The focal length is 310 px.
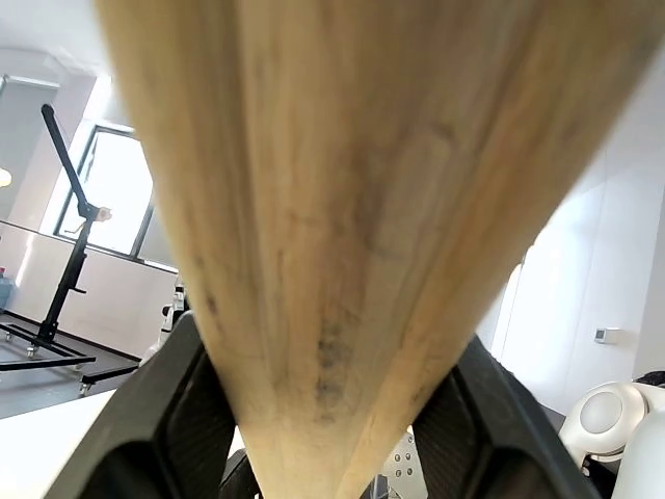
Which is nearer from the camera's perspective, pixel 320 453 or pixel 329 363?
pixel 329 363

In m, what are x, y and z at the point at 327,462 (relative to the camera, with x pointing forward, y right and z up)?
(0.084, -0.001, -0.050)

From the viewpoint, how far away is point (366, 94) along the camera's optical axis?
0.04 m

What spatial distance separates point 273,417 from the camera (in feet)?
0.23

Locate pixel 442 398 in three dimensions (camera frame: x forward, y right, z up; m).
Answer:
(0.067, 0.023, -0.027)

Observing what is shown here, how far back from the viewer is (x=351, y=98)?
41 millimetres

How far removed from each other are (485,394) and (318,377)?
3.3 cm

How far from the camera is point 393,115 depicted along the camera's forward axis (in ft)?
0.14

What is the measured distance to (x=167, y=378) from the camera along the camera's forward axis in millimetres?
61

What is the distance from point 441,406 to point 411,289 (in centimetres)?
3.0

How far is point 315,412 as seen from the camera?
6.7 centimetres

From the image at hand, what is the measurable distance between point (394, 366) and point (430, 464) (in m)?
0.03

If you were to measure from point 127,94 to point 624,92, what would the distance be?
0.07 meters

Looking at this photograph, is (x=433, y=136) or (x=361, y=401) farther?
(x=361, y=401)

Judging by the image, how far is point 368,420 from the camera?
0.07 metres

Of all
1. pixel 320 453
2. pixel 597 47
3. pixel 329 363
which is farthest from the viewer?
pixel 320 453

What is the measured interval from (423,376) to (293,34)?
6.0cm

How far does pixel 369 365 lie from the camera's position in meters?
0.06

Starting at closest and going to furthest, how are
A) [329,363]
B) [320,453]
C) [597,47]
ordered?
[597,47] < [329,363] < [320,453]

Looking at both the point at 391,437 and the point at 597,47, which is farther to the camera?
the point at 391,437

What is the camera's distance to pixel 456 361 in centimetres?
6.4

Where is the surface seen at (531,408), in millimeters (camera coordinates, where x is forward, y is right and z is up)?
(63, 40, -27)

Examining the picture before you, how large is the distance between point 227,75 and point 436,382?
0.213ft
